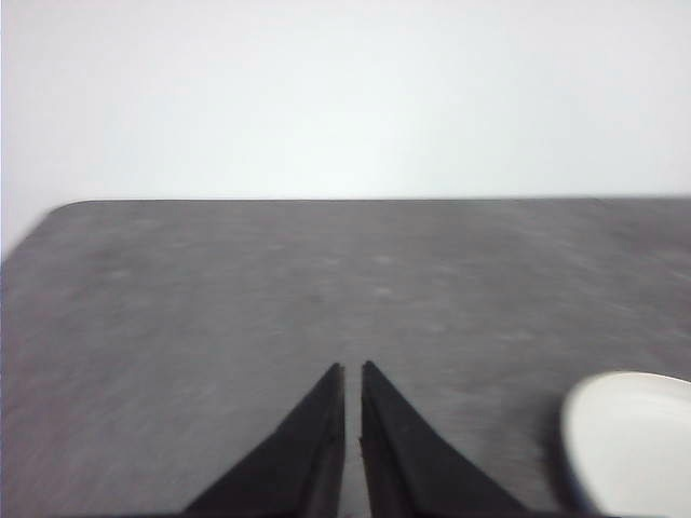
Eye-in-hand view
**So which is further, the white plate at pixel (631, 442) or point (73, 227)?**
Point (73, 227)

**Please determine how far apart point (18, 461) and the white plate at pixel (631, 442) are. Answer in cm.**
About 43.8 cm

**What's the camera depth reading for point (550, 392) (cm)?**
About 41.9 cm

